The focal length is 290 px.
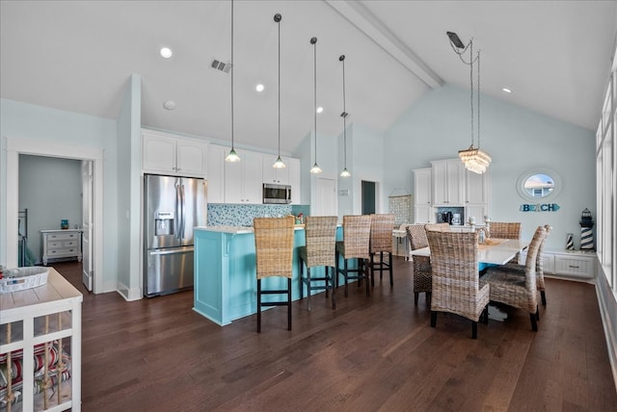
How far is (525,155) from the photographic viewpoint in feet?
18.1

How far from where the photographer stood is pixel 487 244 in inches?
139

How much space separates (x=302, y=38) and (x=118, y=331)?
14.4ft

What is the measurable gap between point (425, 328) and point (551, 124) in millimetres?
4841

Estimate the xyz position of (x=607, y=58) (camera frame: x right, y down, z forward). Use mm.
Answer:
(2594, -1282, 2508)

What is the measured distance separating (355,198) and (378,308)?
3588 mm

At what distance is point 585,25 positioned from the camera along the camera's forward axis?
230cm

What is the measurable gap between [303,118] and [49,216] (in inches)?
239

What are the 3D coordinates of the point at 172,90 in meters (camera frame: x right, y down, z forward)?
(-2.01, -1.70, 4.27)

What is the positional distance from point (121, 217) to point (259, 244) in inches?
101

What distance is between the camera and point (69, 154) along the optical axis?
3998 mm

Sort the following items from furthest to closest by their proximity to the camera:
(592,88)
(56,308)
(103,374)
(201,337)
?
(592,88), (201,337), (103,374), (56,308)

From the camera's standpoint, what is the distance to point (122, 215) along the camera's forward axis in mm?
4145

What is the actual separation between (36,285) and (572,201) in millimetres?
7093

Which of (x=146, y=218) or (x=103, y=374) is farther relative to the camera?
(x=146, y=218)

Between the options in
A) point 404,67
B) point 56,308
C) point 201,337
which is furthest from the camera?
point 404,67

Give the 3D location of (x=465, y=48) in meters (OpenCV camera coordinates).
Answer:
(2.18, -2.19, 4.02)

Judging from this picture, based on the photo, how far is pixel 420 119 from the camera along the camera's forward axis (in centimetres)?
692

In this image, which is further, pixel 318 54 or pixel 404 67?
pixel 404 67

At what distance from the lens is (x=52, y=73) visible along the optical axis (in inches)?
137

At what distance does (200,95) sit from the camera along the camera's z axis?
14.8 feet

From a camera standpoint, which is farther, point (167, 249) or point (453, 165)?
point (453, 165)

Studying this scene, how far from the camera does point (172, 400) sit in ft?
5.93
